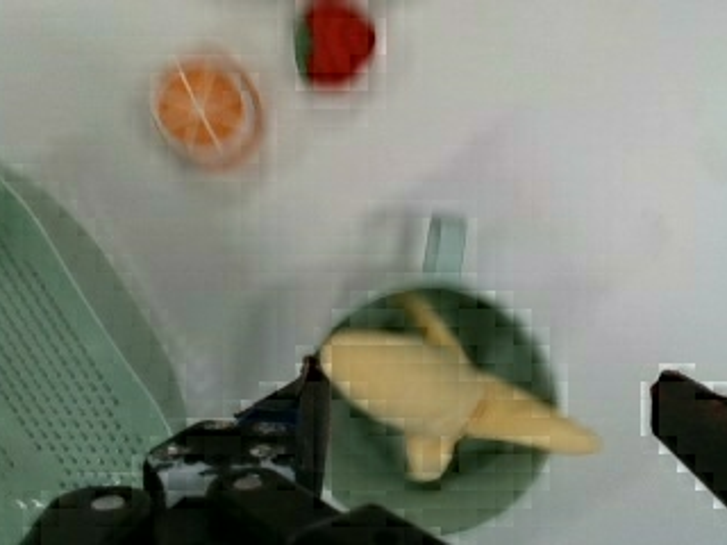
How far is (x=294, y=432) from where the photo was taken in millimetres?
122

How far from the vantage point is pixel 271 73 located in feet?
1.27

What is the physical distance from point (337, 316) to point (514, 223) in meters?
0.11

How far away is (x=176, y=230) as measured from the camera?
0.39 m

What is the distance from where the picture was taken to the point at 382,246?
387mm

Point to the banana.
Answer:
(428, 391)

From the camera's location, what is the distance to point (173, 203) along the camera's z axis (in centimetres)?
39.1

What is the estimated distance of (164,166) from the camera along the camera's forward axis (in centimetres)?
39.1

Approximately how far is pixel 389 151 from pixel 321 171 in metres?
0.04

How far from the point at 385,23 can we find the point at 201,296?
7.15 inches

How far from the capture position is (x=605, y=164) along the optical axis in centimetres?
38.3

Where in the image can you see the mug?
(530, 353)

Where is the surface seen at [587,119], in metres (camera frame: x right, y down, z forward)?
(0.122, -0.083, 0.383)

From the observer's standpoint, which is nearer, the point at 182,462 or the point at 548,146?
the point at 182,462

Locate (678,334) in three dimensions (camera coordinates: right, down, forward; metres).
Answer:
(0.168, 0.033, 0.378)

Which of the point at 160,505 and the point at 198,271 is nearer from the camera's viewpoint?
the point at 160,505

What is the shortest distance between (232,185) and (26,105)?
0.12 m

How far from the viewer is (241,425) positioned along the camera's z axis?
126mm

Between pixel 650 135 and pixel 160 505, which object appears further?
pixel 650 135
